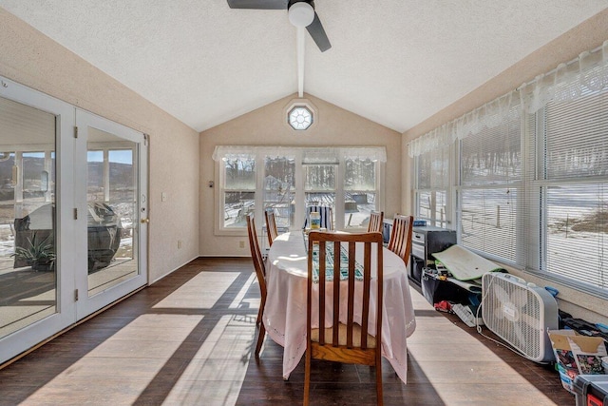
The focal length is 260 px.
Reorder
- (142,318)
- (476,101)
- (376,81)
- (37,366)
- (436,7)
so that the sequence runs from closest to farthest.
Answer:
(37,366), (436,7), (142,318), (476,101), (376,81)

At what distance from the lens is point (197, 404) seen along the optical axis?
148 cm

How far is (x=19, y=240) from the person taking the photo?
188 cm

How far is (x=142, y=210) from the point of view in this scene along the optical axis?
3250 millimetres

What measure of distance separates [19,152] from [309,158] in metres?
3.69

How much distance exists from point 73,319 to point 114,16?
2.55 meters

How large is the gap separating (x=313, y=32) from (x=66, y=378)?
3119 mm

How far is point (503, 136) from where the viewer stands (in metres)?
2.60

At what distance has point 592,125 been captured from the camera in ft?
5.99

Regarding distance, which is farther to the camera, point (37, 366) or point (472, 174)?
point (472, 174)

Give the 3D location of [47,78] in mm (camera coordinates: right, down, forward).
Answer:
(-2007, -972, 2031)

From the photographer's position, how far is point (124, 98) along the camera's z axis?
2.88 m

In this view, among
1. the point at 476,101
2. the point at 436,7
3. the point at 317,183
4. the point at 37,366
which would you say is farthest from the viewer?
the point at 317,183

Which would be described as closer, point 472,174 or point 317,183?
point 472,174

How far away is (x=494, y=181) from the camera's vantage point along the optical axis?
2.73 metres

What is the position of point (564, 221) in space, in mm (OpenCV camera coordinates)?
(2035, 141, 2029)

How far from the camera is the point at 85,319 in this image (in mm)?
2410

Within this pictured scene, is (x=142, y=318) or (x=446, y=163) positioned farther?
(x=446, y=163)

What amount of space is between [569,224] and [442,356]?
4.59 ft

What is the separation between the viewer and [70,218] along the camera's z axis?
2230 mm

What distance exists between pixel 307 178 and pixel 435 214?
7.36ft

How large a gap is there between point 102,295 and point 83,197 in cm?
101

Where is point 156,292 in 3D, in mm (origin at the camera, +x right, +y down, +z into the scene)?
(-1787, 1081, 3146)
